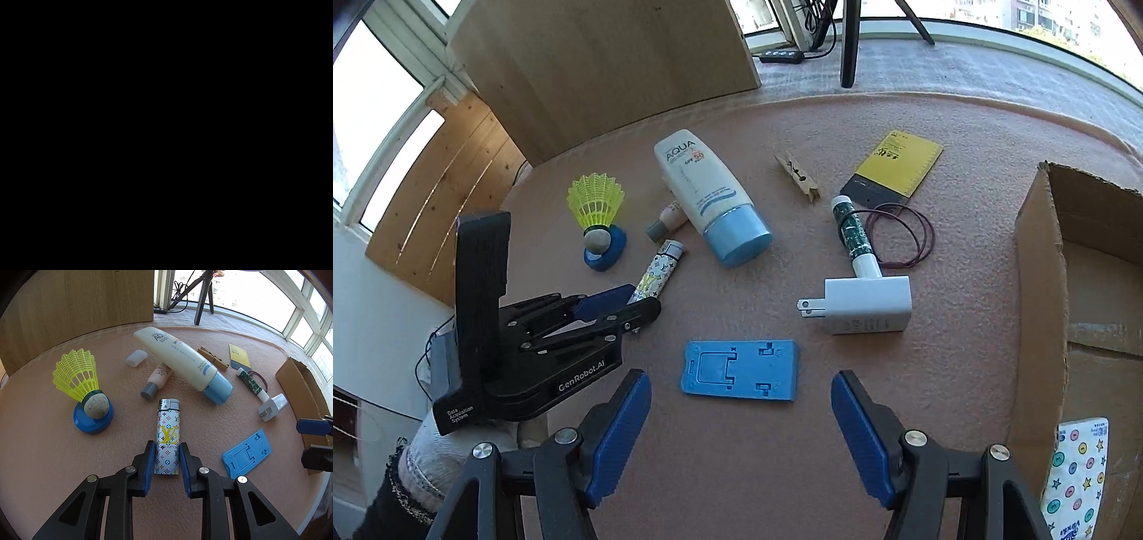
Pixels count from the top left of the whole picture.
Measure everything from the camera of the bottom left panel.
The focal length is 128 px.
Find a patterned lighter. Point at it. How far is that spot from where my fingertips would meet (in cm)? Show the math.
Where the fingertips would meet: pixel (167, 445), depth ≈ 13.1 cm
Patterned lighter: pixel (167, 433), depth ≈ 12.4 cm
Ahead = object depth − fingertip depth = 12.4 − 13.1 = -0.7 cm
Right of the fingertips ≈ 0.1 cm
Down from the fingertips ≈ -1.3 cm
Total distance = √(ahead² + right² + down²) = √((-0.7)² + 0.1² + (-1.3)²) = 1.5 cm
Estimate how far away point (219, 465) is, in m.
0.123
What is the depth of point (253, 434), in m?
0.136
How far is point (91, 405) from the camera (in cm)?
10.1
